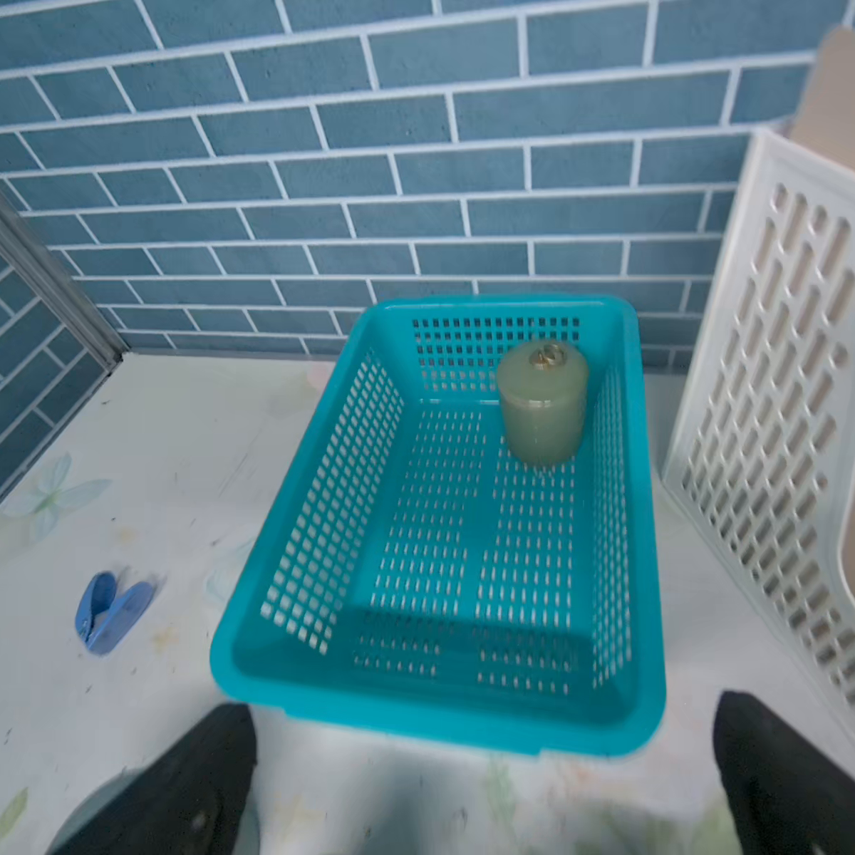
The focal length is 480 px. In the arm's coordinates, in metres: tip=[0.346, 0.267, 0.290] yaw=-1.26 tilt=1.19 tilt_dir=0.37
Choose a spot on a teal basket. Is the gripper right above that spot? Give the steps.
Teal basket: pixel (442, 603)
Where the gripper would land: (531, 838)
Offset right in the image ≈ -0.062 m
Offset up in the image ≈ 0.147 m
Image right, in the arm's axes = (cos(yaw), sin(yaw)) = (cos(-1.26), sin(-1.26)) = (0.306, -0.952)
Image up, in the arm's axes = (-sin(yaw), cos(yaw)) = (0.952, 0.306)
Move = offset right * image right + offset up * image up = -0.062 * (0.306, -0.952) + 0.147 * (0.952, 0.306) = (0.121, 0.104) m
Goal = tip + move = (0.346, 0.267) + (0.121, 0.104) = (0.467, 0.371) m
Distance to move = sqrt(0.121^2 + 0.104^2) = 0.160 m
Lined up (within 0.02 m)? 0.160 >= 0.02, so no
